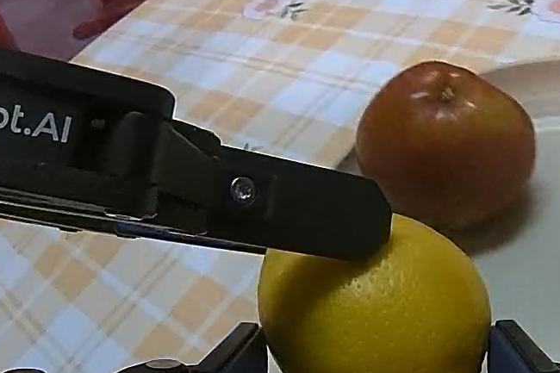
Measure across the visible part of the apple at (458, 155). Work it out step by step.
True span ≈ 6.7 cm
Edges: (367, 105), (525, 192)
Apparent span = √((525 − 367)² + (192 − 105)²) = 180 px
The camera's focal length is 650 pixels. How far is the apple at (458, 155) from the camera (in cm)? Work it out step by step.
Distance from the camera = focal length × true span / apparent span = 650 × 6.7 / 180 = 24.2 cm
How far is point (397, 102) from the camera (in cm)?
23.5
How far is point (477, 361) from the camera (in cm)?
13.7
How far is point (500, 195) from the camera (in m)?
0.23
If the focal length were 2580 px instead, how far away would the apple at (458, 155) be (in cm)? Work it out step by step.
Distance from the camera = focal length × true span / apparent span = 2580 × 6.7 / 180 = 96.0 cm
